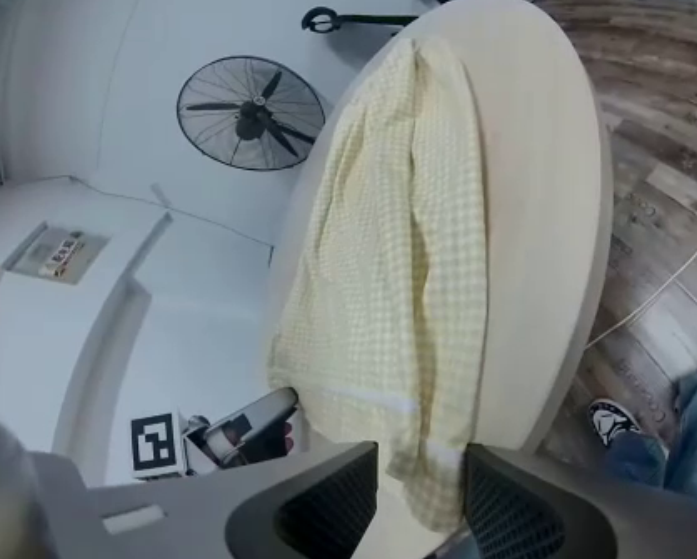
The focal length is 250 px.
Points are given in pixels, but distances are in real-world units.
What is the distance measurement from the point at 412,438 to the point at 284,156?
143.5 cm

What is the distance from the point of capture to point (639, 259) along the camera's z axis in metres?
0.44

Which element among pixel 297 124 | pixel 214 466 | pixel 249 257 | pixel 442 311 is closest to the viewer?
pixel 442 311

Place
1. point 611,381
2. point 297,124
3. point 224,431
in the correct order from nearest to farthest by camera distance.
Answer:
point 224,431 → point 611,381 → point 297,124

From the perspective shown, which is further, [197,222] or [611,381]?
[197,222]

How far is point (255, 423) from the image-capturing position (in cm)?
24.4

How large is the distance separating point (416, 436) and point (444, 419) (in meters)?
0.02

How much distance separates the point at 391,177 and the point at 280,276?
0.55 m

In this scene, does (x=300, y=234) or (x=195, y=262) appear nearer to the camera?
(x=300, y=234)

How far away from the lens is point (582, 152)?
0.231ft

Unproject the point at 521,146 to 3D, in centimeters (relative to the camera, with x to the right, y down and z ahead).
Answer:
(7.8, -6.9, 9.9)

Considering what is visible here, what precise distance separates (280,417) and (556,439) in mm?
847

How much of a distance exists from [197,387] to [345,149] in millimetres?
1207

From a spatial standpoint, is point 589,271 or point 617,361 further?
point 617,361

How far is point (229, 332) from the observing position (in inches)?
53.85

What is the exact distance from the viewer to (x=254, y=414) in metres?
0.25

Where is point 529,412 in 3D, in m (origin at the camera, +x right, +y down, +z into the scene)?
(0.074, 0.055, 0.077)

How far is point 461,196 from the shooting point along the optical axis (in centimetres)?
12.8

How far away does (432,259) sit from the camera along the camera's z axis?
0.13 m

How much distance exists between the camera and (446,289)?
119 mm

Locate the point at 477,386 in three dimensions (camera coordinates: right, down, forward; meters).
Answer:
(0.053, 0.045, 0.090)

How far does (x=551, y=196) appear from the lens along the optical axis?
8.0 cm

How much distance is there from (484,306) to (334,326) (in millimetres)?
118
